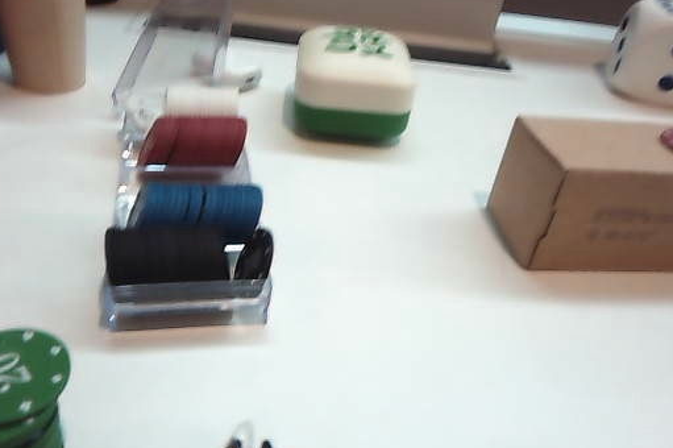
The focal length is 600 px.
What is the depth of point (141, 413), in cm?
24.3
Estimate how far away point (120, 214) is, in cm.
33.1
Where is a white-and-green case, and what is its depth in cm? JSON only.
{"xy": [354, 83], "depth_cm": 41.2}
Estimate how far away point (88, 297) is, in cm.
29.3
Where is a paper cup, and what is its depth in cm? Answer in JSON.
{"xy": [33, 15], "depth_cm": 41.7}
